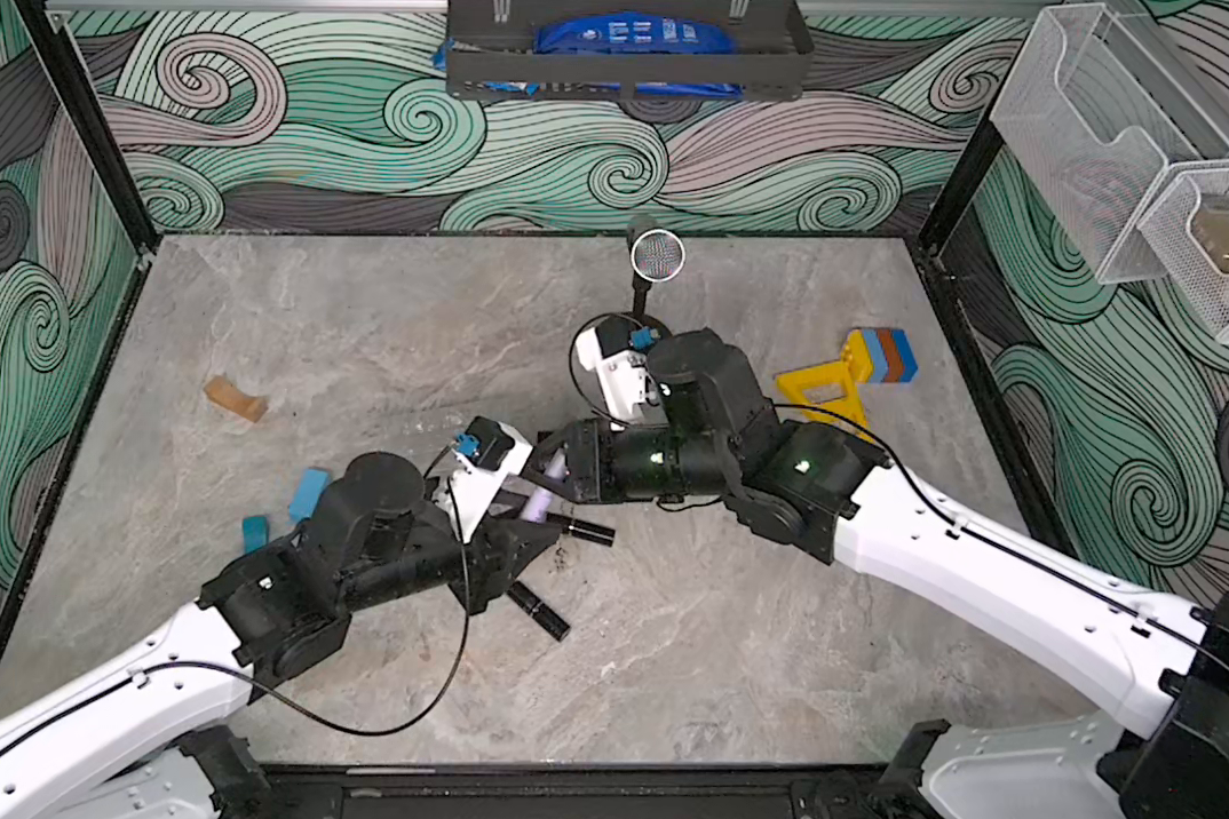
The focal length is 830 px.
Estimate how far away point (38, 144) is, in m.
1.004
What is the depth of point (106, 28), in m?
1.015
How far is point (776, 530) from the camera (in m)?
0.548
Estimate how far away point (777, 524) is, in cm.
54.3
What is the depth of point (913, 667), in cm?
84.5
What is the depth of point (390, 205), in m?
1.228
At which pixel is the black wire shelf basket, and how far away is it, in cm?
(502, 47), 94.1 cm
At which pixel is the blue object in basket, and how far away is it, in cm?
(596, 34), 94.5 cm
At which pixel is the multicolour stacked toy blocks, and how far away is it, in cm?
(890, 356), 105.9 cm
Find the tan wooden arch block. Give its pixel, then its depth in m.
(219, 389), 1.053 m
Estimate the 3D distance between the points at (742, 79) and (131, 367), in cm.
84.0
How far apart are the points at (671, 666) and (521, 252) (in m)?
0.605
